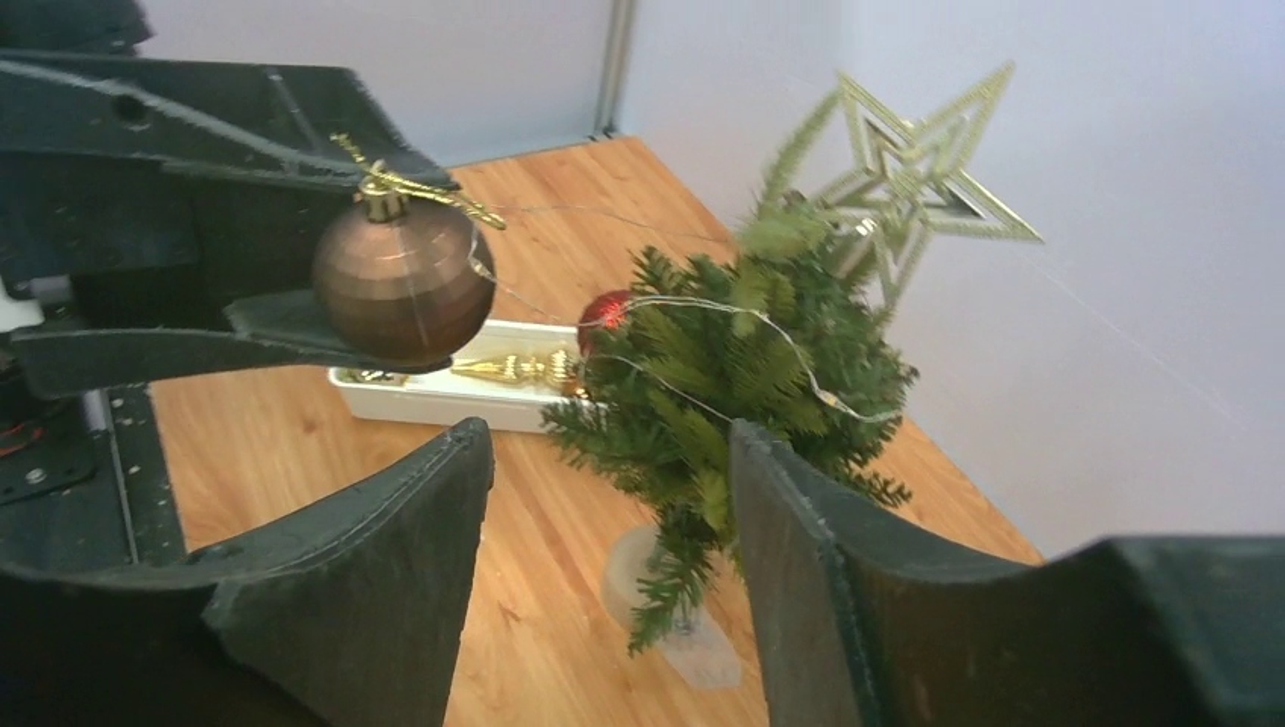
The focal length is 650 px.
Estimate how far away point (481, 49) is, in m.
0.886
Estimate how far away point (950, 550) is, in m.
0.075
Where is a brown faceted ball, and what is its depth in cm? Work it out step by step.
Location: (403, 294)
Edges: (379, 214), (431, 364)
Size in the image = √((431 - 379)² + (364 - 214)²) = 159 px
Real size ≈ 4.0 cm
Distance from the camera = focal length × real size / size in the image = 650 × 4.0 / 159 = 16.4 cm
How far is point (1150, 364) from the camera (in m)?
0.534
